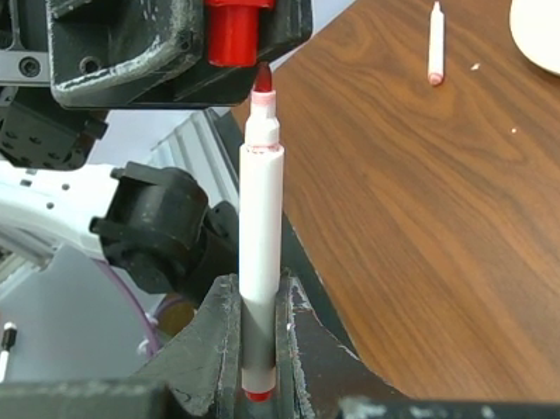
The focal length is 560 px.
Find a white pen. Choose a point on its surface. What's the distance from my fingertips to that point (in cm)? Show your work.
Where the fingertips would meet: pixel (259, 289), depth ≈ 14.9 cm
White pen: pixel (261, 177), depth ≈ 11.3 cm
Ahead = object depth - fingertip depth = 11.3 - 14.9 = -3.6 cm
Right of the fingertips ≈ 0.1 cm
Down from the fingertips ≈ -2.7 cm
Straight-line distance = sqrt(ahead^2 + right^2 + down^2) = sqrt((-3.6)^2 + 0.1^2 + (-2.7)^2) = 4.5 cm
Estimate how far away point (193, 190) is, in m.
0.436
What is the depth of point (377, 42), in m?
0.586
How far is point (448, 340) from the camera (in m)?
0.374
